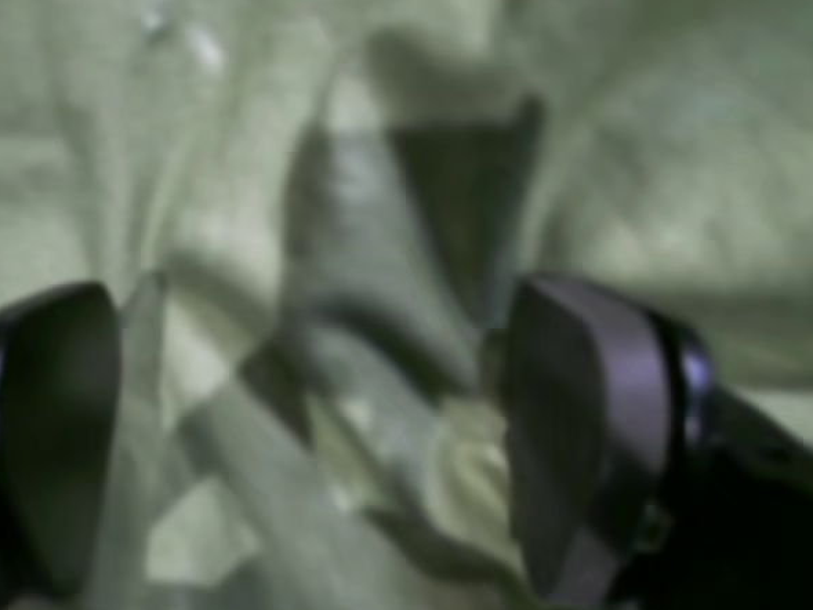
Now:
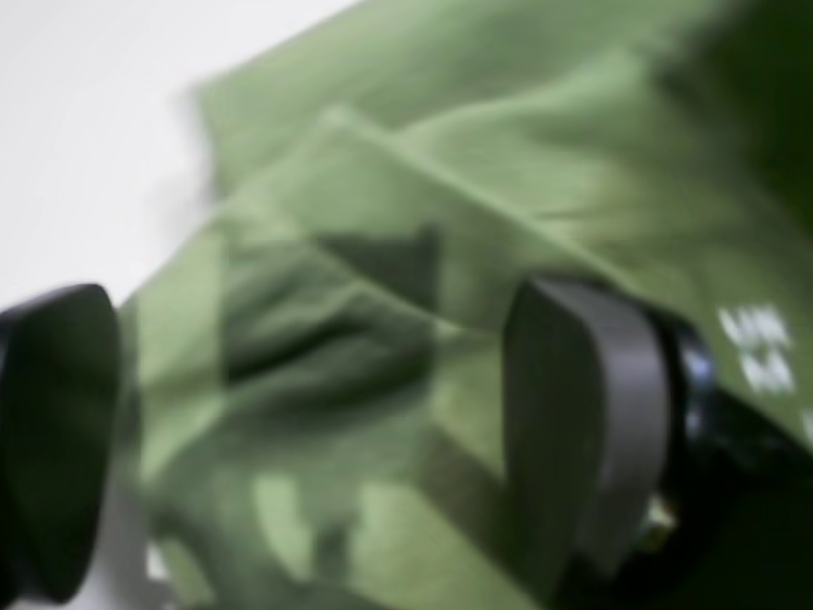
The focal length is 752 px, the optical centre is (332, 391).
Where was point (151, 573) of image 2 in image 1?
hidden
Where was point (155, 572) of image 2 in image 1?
hidden
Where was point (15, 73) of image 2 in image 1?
out of view
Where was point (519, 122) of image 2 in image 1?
out of view
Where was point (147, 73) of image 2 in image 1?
out of view
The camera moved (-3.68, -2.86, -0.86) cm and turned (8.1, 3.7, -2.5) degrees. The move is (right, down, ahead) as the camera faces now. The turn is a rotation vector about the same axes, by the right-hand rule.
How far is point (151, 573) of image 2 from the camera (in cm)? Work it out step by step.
Match in image 1: hidden, so can't triangulate
Depth ≈ 15.5 cm
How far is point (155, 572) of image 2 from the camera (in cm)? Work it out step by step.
Match in image 1: hidden, so can't triangulate
Depth ≈ 15.5 cm
